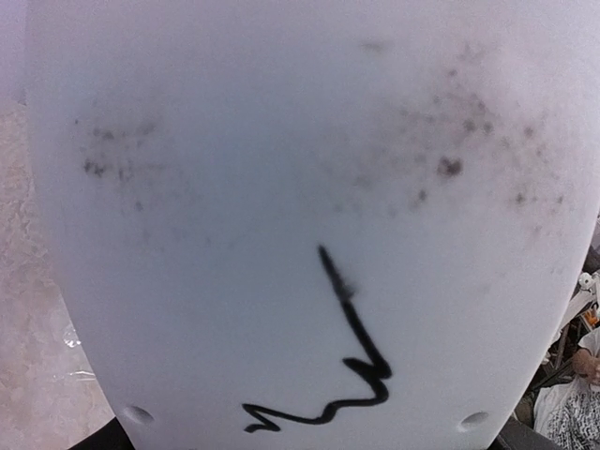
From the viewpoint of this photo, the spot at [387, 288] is 0.04m away.
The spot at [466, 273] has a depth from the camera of 0.04m.
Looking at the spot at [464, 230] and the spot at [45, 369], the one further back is the spot at [45, 369].
